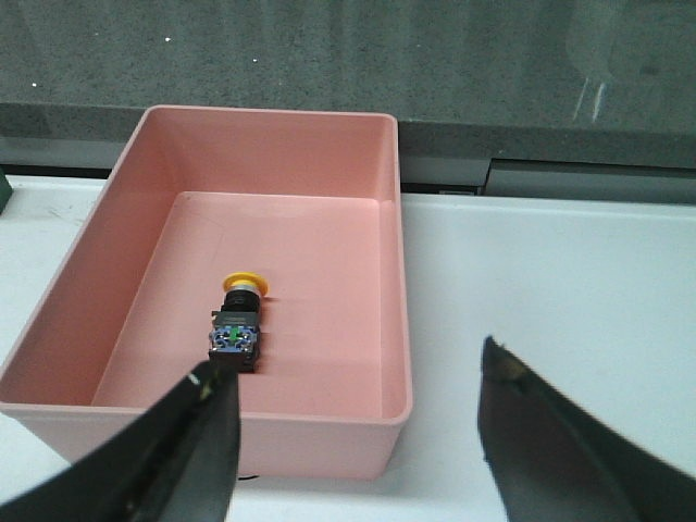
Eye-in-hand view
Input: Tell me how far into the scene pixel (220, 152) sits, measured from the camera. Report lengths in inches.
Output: 21.4in.
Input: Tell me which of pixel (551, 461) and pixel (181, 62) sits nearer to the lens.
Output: Pixel (551, 461).
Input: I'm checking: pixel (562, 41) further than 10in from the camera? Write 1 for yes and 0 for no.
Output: 1
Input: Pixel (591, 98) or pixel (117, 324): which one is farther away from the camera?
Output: Pixel (591, 98).
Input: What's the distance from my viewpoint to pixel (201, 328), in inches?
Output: 17.9in.
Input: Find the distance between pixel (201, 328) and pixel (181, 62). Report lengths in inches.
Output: 12.3in.
